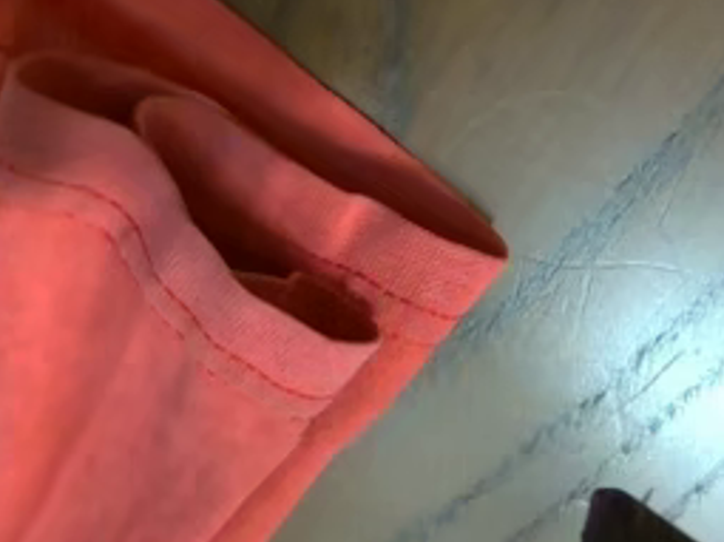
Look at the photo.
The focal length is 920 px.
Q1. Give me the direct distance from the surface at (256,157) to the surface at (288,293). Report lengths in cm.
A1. approx. 2.2 centimeters

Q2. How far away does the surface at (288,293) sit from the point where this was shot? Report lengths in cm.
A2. approx. 14.2 centimeters

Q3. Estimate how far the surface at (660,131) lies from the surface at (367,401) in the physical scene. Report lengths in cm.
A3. approx. 6.6 centimeters

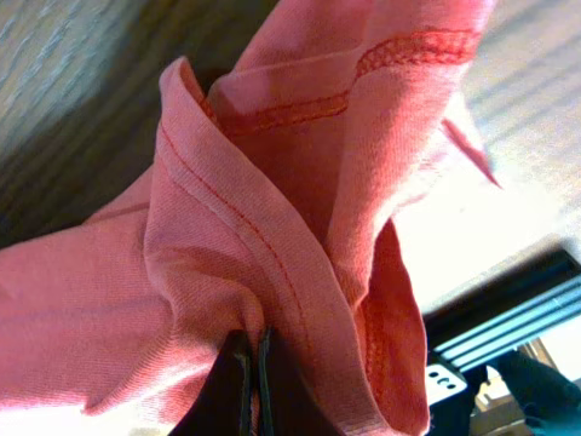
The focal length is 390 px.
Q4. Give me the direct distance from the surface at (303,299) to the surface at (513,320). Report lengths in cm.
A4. approx. 23.0 centimeters

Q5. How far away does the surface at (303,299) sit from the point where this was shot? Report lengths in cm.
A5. approx. 10.0 centimeters

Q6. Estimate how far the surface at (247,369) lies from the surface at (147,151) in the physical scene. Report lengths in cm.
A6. approx. 10.4 centimeters

